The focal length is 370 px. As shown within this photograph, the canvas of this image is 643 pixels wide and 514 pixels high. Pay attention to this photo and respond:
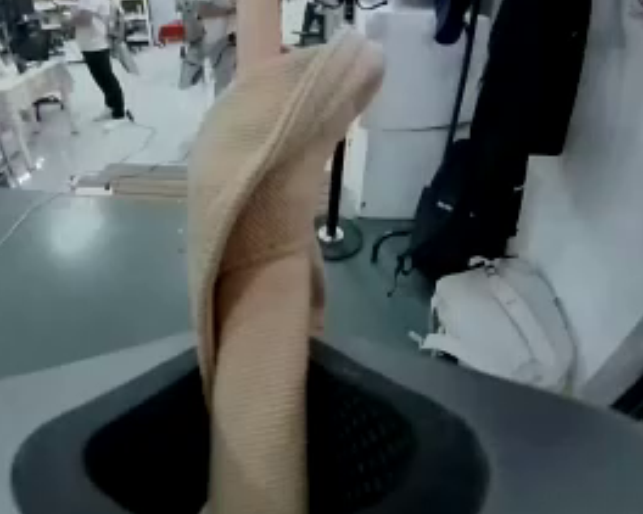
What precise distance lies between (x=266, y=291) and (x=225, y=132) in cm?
4.1

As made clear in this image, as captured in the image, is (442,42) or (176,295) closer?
(442,42)

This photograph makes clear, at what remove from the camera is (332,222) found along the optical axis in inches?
66.93

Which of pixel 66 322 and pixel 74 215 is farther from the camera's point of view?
pixel 74 215

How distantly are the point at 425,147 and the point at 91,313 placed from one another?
5.190ft

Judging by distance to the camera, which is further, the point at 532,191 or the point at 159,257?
the point at 159,257

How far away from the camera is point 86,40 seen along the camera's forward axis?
250.5 cm

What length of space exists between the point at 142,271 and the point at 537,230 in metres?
1.556

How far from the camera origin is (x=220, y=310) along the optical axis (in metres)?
0.094

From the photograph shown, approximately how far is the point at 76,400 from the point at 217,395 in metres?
0.034

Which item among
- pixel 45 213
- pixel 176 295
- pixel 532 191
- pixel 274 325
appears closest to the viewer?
pixel 274 325

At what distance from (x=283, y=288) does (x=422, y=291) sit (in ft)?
4.974

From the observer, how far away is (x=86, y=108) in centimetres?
345.9

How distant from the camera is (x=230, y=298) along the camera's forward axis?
0.306 ft

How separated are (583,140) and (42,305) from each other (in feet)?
6.626

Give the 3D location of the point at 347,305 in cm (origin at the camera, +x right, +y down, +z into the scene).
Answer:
(10.1, 19.3, 151.1)

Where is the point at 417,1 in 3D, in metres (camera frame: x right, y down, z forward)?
(0.408, -0.950, 1.185)

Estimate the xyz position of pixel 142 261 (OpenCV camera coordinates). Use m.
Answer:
(-0.801, 0.052, 1.580)

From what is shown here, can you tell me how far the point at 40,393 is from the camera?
6.6 cm

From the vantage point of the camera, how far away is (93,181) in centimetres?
219.7

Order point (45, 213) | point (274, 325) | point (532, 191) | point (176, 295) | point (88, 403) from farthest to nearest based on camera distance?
point (45, 213) > point (176, 295) > point (532, 191) > point (274, 325) > point (88, 403)

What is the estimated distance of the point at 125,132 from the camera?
3079 mm

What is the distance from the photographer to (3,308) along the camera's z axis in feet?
4.200
